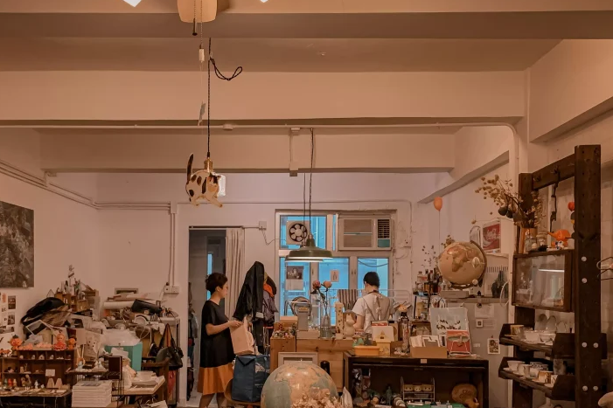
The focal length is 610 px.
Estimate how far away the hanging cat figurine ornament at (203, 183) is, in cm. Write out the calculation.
Edge pixels: (208, 154), (208, 203)
Real size ≈ 34.2 cm
Size in pixels = 203 - 154 = 49 px
Depth = focal length · real size / size in pixels = 610 · 34.2 / 49 = 425.8 cm
